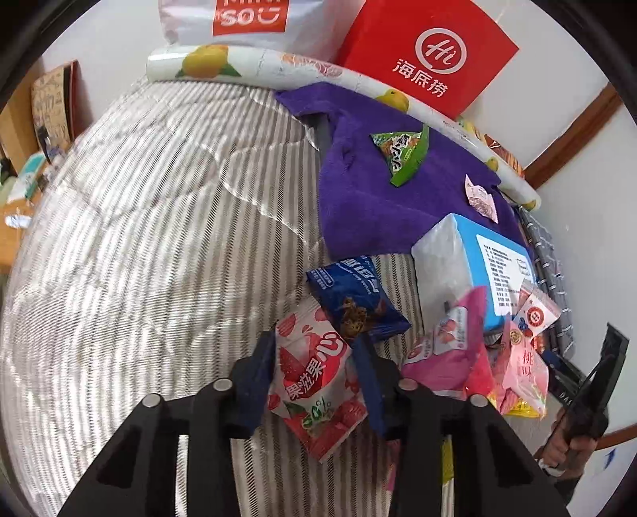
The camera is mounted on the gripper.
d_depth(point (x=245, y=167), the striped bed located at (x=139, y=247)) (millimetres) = 54
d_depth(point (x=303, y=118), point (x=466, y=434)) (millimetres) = 183
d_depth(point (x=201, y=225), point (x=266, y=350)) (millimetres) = 43
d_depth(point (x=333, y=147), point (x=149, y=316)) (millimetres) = 51
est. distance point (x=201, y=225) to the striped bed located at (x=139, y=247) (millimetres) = 45
